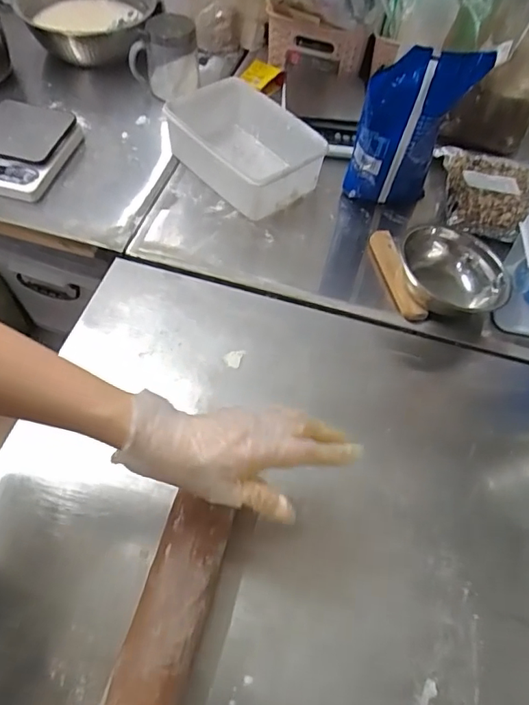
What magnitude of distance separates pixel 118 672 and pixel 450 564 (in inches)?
12.52

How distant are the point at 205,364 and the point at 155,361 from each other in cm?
6.2

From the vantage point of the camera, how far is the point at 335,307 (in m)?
0.67

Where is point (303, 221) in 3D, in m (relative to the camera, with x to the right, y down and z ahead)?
(0.058, -0.194, 0.758)

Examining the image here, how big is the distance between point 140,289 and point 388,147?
373 mm

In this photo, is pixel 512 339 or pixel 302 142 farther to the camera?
pixel 302 142

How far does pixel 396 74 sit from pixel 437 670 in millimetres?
632

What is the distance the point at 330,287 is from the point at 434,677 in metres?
0.45

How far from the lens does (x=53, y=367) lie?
38.7cm

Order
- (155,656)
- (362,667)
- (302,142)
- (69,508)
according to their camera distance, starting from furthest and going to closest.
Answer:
(302,142)
(69,508)
(362,667)
(155,656)

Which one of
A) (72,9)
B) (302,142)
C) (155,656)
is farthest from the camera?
(72,9)

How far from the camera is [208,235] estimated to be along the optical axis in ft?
2.37

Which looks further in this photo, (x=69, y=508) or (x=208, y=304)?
(x=208, y=304)

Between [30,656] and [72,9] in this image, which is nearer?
[30,656]

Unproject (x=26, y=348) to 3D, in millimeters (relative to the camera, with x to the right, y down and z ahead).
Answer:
(-180, -3, 388)

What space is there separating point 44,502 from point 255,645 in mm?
246

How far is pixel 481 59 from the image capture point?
22.96 inches

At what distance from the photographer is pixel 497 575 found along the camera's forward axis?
501 millimetres

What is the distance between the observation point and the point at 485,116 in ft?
2.69

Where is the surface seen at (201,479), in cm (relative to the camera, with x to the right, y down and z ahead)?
(-4.8, 9.7, 39.3)

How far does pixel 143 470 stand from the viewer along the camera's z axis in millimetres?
404

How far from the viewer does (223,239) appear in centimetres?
72.4

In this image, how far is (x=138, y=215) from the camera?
0.73 meters
